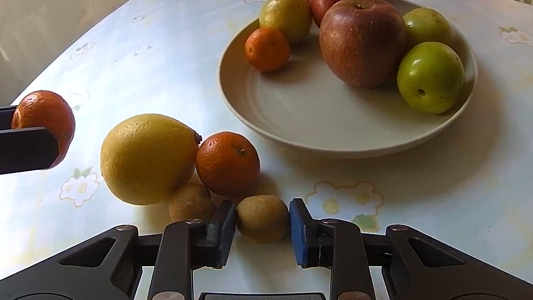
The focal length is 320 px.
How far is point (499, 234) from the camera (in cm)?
12.9
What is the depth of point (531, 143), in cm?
15.6
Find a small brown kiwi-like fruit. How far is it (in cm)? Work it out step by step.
Position in the image: (262, 218)
Edge pixels: (262, 195), (262, 244)
Size in pixels = 244 − 195 = 49 px
Physical size ≈ 2.2 cm
Depth = focal length × physical size ÷ size in pixels = 320 × 2.2 ÷ 49 = 14.4 cm
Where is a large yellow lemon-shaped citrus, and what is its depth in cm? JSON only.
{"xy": [148, 159], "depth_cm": 16.8}
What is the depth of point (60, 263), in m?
0.063
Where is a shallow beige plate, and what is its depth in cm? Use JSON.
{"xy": [319, 129], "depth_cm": 20.4}
